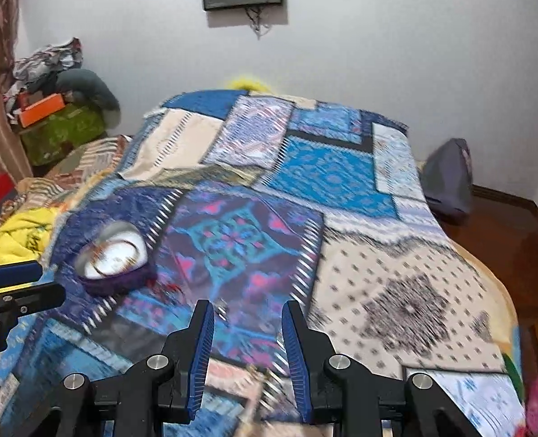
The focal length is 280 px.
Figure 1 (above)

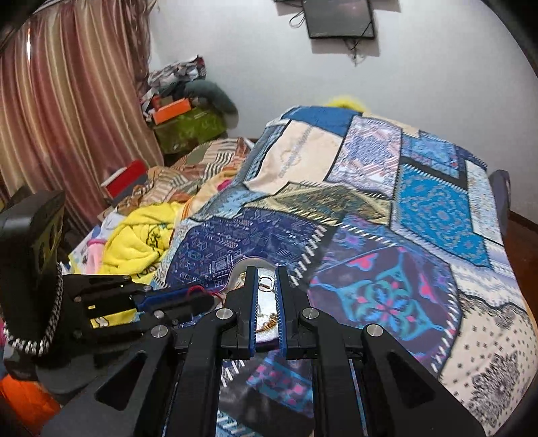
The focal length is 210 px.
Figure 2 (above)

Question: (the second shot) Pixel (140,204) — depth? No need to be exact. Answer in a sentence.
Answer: Along the camera's viewing axis, pixel (140,204) is 74 cm out.

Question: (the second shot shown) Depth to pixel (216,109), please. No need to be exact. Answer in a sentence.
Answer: The depth of pixel (216,109) is 148 cm.

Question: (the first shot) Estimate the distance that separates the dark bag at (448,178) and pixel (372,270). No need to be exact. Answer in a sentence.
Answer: From the dark bag at (448,178) to pixel (372,270) it is 124 cm.

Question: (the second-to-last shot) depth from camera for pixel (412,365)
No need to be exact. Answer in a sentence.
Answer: By my estimate, pixel (412,365) is 18 cm from the camera.

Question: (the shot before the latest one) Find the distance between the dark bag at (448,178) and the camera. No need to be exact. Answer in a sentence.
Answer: Looking through the camera, the dark bag at (448,178) is about 120 cm away.

